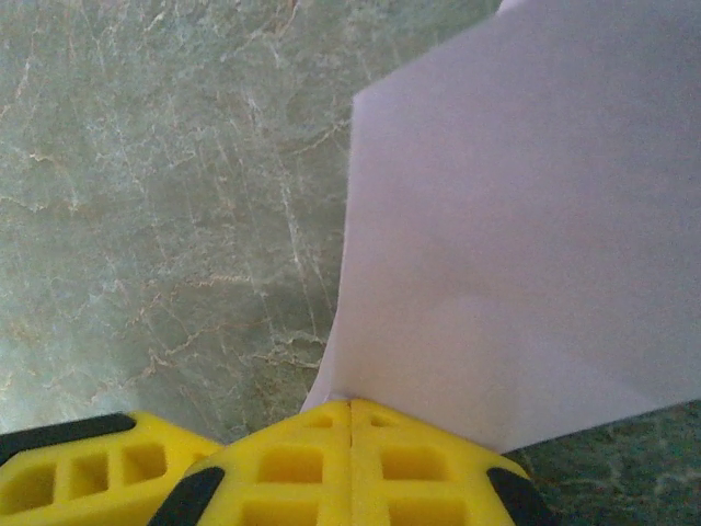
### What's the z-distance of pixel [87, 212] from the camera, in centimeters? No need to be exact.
16 centimeters

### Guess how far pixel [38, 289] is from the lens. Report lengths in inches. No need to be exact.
8 inches

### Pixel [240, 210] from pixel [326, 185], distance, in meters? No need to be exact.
0.03 meters

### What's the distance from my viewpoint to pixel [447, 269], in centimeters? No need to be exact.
7 centimeters

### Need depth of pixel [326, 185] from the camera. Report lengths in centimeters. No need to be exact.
8 centimeters

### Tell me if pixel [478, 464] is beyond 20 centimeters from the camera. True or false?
false

